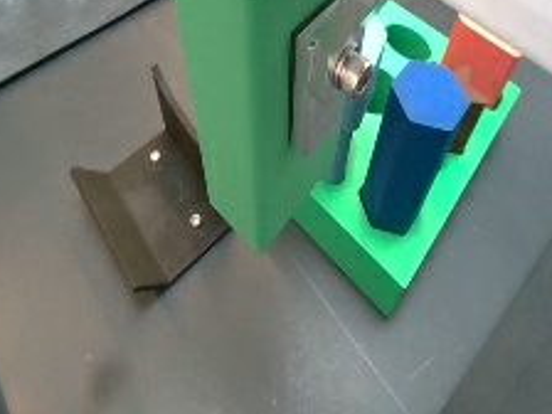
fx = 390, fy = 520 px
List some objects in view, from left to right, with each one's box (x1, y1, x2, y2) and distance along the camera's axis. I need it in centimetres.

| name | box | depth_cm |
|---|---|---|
| black metal bracket | [71, 67, 229, 291] | 37.7 |
| green block with holes | [296, 2, 520, 315] | 30.7 |
| blue hexagonal prism | [360, 62, 471, 234] | 24.6 |
| red block | [441, 15, 520, 108] | 36.5 |

